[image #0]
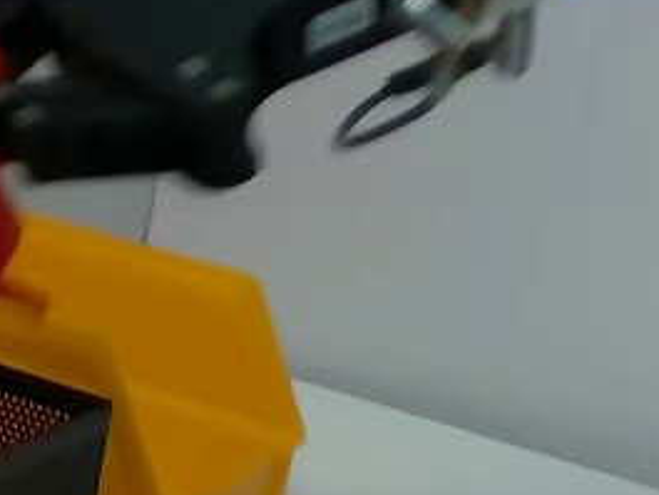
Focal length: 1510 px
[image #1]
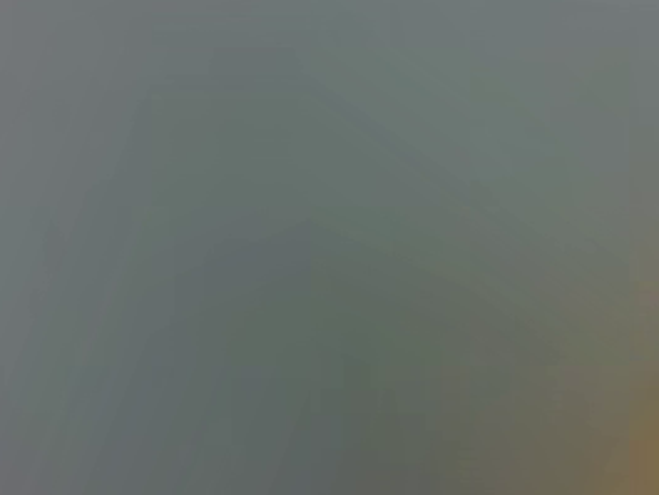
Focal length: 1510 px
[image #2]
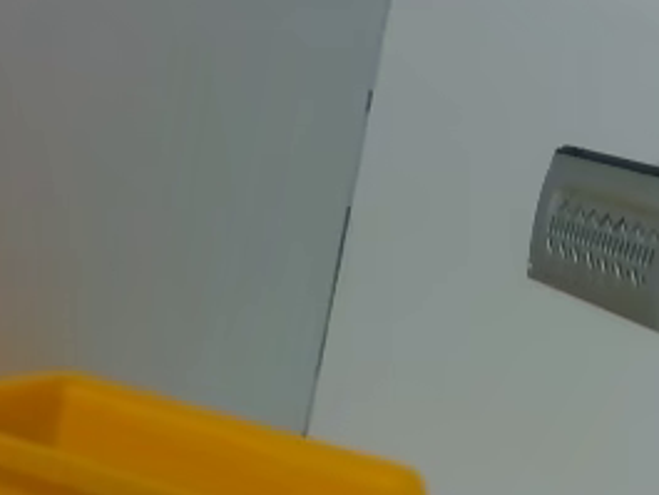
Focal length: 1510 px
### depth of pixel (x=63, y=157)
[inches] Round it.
27 in

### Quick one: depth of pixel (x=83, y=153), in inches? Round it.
27 in

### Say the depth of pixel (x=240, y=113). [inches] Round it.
32 in

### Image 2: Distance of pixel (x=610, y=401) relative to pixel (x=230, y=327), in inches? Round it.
9 in

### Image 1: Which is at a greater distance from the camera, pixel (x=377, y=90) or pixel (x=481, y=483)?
pixel (x=481, y=483)

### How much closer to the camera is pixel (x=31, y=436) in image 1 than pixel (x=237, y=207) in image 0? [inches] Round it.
23 in

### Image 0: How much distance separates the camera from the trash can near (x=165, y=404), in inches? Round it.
25 in

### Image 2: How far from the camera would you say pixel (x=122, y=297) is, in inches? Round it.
29 in

